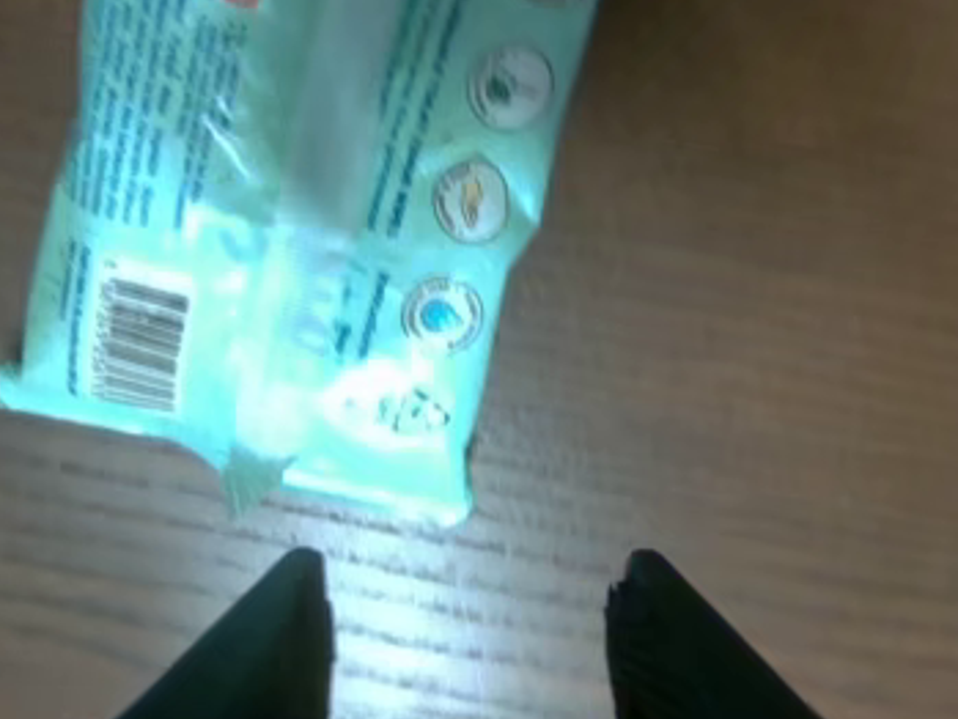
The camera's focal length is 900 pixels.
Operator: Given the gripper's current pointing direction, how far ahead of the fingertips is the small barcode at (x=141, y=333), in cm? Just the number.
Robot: 5.3
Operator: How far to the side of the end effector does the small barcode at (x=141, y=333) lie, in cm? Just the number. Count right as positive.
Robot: -5.0
